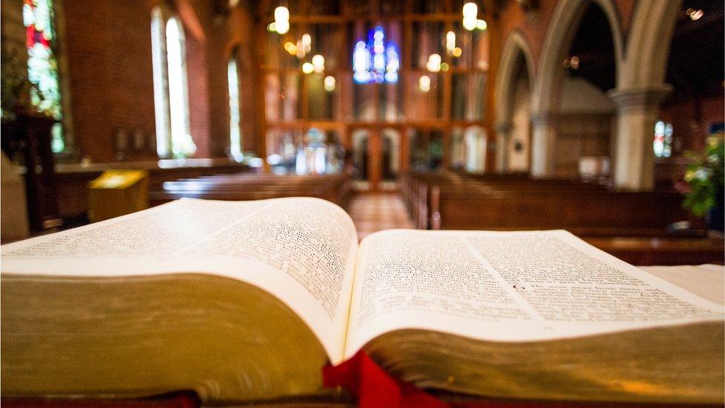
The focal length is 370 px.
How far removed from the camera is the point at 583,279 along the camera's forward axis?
0.65 meters

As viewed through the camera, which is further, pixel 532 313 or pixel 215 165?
pixel 215 165

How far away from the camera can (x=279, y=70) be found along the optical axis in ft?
38.0

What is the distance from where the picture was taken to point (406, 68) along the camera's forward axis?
37.1 ft

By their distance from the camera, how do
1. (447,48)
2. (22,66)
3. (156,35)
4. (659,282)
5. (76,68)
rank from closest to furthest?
(659,282)
(22,66)
(76,68)
(156,35)
(447,48)

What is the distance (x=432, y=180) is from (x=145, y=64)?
5451 millimetres

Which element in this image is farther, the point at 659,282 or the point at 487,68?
the point at 487,68

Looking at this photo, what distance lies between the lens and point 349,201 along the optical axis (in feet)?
30.4

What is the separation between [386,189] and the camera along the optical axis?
1200 centimetres

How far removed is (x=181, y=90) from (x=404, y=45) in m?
6.57

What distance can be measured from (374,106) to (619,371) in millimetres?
11455

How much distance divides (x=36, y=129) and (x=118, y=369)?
14.3 feet

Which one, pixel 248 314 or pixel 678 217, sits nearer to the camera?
pixel 248 314

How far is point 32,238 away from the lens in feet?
2.12

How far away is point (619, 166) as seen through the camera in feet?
17.6

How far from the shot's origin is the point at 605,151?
11.0m

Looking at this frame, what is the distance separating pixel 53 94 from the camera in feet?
16.7

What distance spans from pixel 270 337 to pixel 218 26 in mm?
10434

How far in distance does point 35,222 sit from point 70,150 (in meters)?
2.38

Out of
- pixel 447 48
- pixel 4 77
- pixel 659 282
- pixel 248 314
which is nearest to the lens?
pixel 248 314

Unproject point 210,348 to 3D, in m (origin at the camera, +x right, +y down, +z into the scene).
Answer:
(-0.20, 0.19, 0.48)

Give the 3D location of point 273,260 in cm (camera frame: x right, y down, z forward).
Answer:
(-13, 8, 55)

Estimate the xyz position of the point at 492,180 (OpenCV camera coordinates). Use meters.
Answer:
(2.06, -0.38, 5.86)
